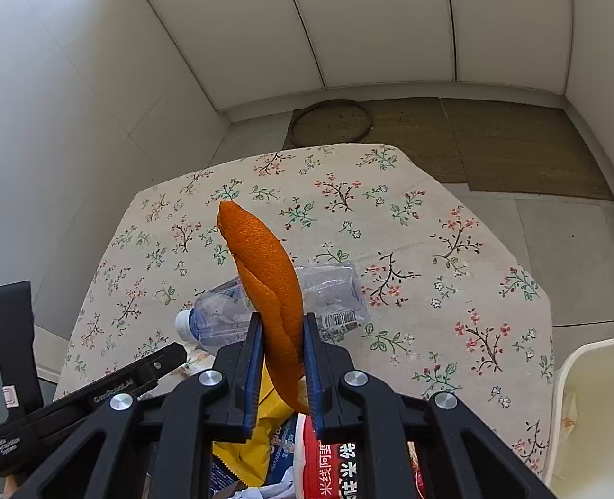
Estimate the distance between the camera and point [333, 492].
Approx. 132 mm.
From this vantage point, how far off is point [413, 259]?
Approx. 264 mm.
Please verify whether the lens is less than 400 mm from point [421, 333]. True or false?
True.
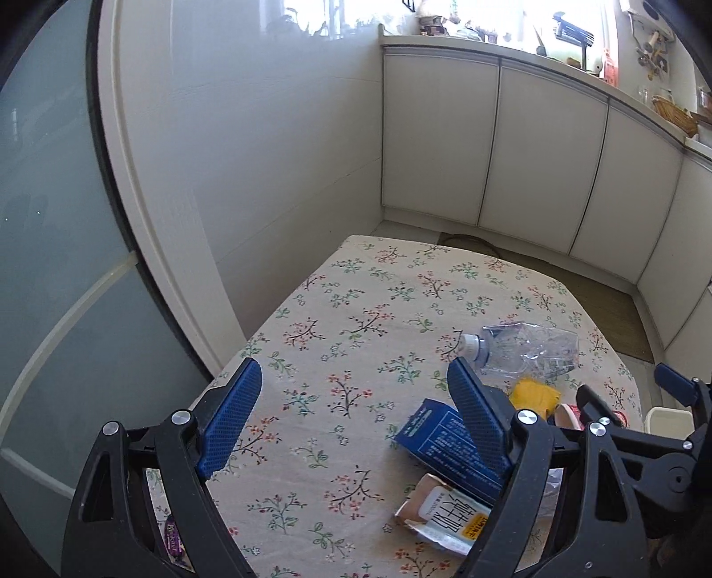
Estimate the distance between the camera and point [480, 221].
Approx. 933 mm.
From this vantage point, how far off is point [448, 207]?
Approx. 960 mm.
Please verify whether the lens is less than 600 mm from point [499, 347]. True or false?
True.
